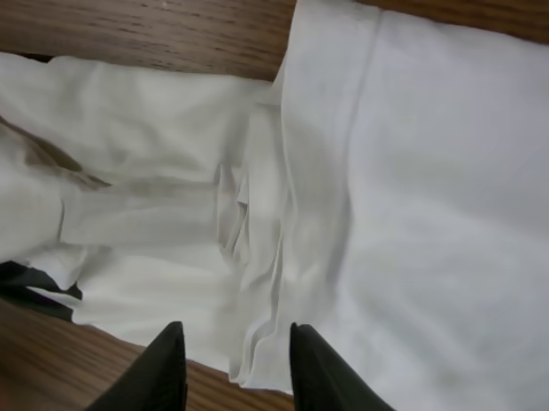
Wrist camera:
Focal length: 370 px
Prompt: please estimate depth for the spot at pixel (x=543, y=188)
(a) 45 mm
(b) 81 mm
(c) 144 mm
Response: c

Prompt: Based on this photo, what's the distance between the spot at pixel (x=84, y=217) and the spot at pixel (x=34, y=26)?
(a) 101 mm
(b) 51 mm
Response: a

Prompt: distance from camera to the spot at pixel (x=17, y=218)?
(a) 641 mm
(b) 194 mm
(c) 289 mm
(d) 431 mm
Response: b

